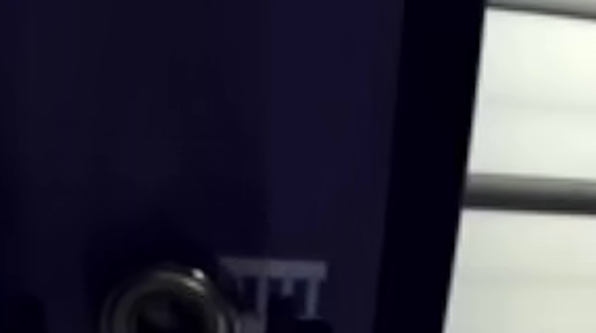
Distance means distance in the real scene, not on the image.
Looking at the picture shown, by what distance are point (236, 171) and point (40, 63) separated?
0.170 ft

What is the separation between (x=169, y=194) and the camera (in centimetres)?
18.5

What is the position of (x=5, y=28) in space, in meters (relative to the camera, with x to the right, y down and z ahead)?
(-0.066, -0.032, 0.171)

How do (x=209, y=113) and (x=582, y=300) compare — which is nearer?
(x=209, y=113)

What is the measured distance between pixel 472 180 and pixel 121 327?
0.304ft

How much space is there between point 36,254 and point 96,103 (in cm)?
4.3

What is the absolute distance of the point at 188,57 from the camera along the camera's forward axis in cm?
17.4

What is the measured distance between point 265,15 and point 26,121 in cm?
6.1

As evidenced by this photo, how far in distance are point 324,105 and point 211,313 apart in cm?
5.6

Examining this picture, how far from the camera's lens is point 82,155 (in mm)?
182

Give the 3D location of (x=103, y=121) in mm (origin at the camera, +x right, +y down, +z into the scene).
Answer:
(-44, -11, 179)

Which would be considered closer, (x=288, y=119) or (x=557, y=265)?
(x=288, y=119)

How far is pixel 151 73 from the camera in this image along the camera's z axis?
175mm

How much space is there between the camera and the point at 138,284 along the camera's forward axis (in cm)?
18.4

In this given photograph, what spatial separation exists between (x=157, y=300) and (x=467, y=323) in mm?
81

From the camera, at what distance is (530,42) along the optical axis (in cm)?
18.0

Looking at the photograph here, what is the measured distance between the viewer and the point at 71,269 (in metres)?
0.192

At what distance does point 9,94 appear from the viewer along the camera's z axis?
177 millimetres

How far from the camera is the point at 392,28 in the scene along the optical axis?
171 mm

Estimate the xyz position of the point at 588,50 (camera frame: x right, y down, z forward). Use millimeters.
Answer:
(69, -28, 180)

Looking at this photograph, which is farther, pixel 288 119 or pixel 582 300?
pixel 582 300
